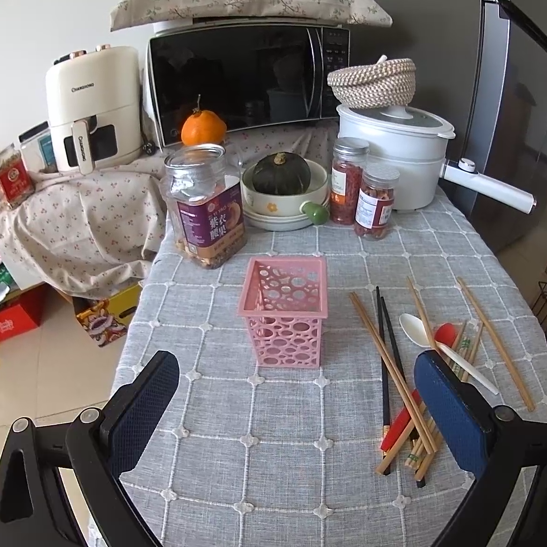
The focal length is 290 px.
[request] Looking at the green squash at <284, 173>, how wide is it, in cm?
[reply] 9.9
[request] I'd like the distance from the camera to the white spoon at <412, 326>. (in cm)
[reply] 34.2
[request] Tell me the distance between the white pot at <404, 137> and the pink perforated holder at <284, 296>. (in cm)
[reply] 33.8
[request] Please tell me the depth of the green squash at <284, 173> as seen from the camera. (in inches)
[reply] 17.9
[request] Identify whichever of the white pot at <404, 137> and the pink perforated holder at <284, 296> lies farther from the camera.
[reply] white pot
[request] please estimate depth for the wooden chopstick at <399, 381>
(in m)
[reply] 0.282
